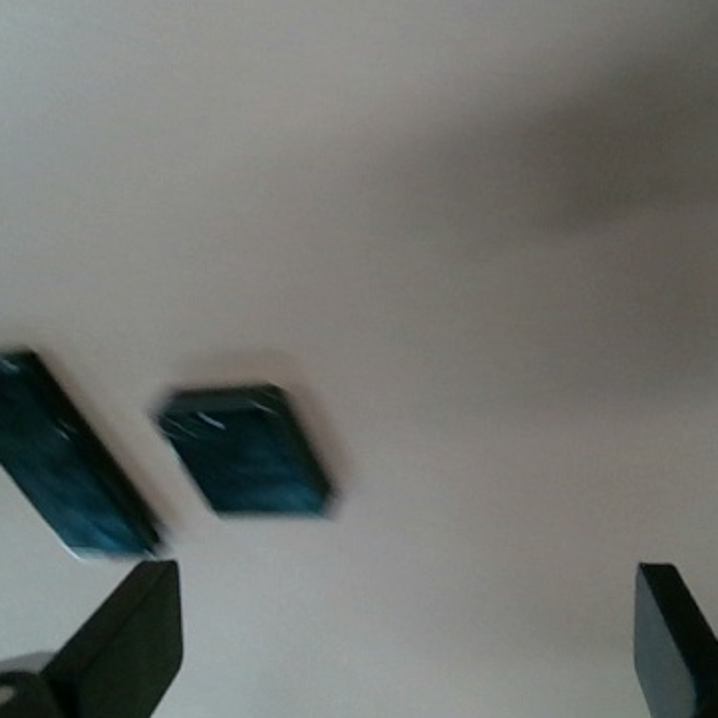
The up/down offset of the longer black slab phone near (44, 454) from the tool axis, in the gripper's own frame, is 5.3 centimeters down.
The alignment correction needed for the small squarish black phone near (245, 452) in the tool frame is 9.5 centimeters to the left and 3.8 centimeters down.
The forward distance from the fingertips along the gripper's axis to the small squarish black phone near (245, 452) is 21.5 centimeters.
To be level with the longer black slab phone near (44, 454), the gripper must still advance 26.0 centimeters.
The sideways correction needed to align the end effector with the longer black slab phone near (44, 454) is 22.1 centimeters to the left.
